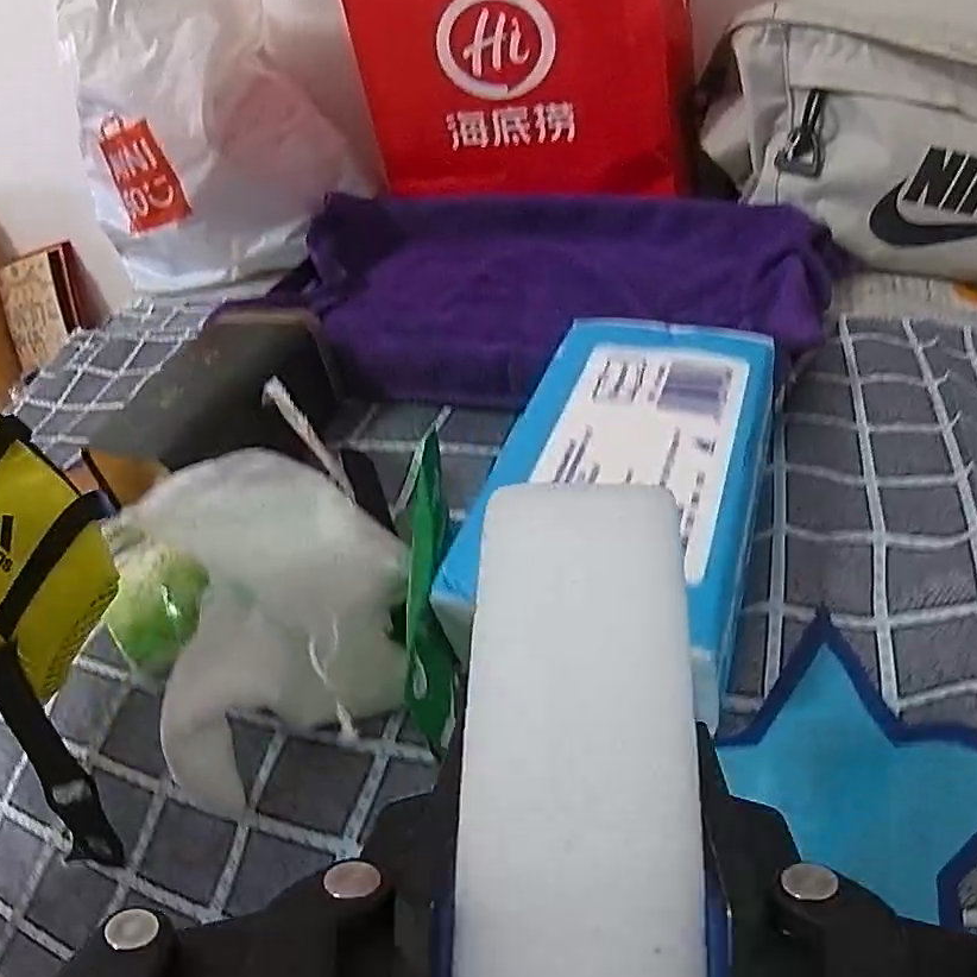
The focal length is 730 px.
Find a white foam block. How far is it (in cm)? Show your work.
Position in the image: (580, 824)
Edge pixels: (462, 772), (695, 772)
Apparent span = 695 − 462 = 233 px
Actual span ≈ 3.0 cm
Depth = focal length × actual span ÷ apparent span = 730 × 3.0 ÷ 233 = 9.4 cm
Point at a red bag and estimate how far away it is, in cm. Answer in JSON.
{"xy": [521, 18], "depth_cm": 38.9}
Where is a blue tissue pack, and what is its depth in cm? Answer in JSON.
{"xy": [667, 404], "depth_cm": 26.4}
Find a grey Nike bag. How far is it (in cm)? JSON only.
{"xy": [944, 152], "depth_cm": 37.2}
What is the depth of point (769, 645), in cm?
25.8
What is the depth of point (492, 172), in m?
0.485
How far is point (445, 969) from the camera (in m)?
0.070
